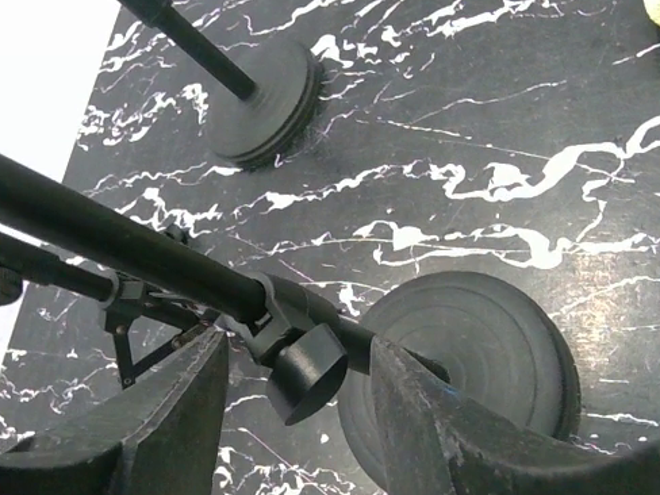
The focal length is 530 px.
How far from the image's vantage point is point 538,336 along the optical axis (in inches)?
9.44

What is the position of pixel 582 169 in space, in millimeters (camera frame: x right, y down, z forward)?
(123, -38, 267)

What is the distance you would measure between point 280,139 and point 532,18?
0.178 m

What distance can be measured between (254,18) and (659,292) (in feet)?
1.324

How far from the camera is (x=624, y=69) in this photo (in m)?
0.276

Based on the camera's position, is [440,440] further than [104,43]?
No

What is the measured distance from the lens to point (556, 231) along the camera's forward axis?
262 mm

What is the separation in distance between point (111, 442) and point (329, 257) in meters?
0.268

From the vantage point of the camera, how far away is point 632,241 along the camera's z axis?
0.792ft

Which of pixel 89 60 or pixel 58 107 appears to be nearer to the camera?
pixel 58 107

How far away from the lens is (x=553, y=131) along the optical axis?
11.15 inches

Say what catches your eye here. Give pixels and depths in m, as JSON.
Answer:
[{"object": "round knob", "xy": [310, 376], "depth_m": 0.130}]

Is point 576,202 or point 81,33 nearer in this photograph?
point 576,202

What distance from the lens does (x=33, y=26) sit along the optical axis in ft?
1.967

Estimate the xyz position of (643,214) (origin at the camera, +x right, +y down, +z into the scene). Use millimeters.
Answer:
(140, -15, 243)

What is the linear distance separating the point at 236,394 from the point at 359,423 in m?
0.104

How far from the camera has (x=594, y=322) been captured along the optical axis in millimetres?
236

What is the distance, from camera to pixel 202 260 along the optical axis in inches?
5.26
